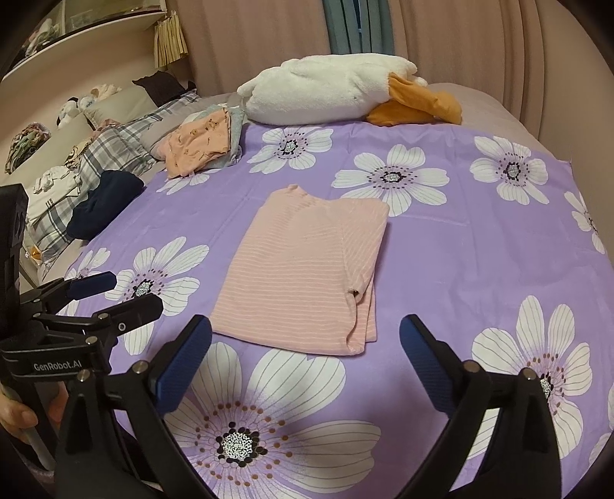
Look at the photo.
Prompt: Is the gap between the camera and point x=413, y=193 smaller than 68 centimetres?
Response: Yes.

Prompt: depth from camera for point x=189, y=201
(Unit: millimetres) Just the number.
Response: 528

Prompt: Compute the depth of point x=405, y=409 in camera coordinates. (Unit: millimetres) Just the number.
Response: 170

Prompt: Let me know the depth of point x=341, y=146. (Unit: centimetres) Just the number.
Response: 54.6

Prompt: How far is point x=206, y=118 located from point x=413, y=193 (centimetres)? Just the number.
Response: 64.6

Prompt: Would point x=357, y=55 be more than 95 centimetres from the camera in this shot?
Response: No.

